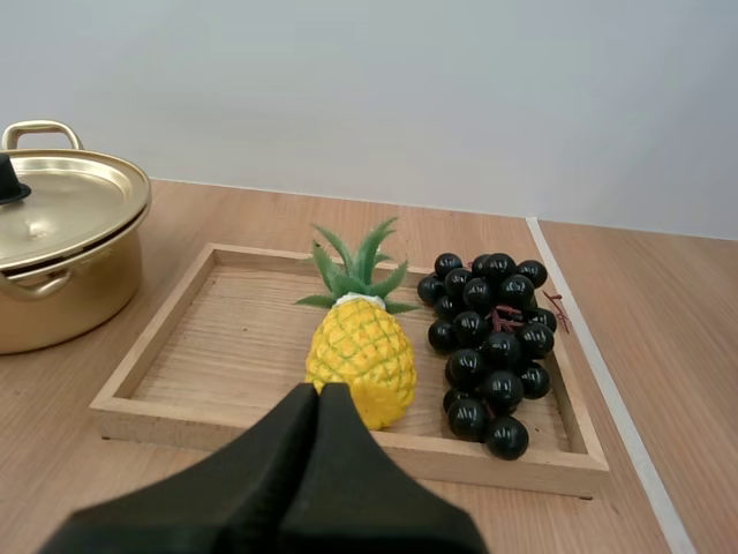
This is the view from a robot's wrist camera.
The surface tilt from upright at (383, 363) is 57 degrees.
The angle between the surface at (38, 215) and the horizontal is 10 degrees.
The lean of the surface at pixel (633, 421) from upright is 90 degrees.
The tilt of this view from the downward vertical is 54 degrees.
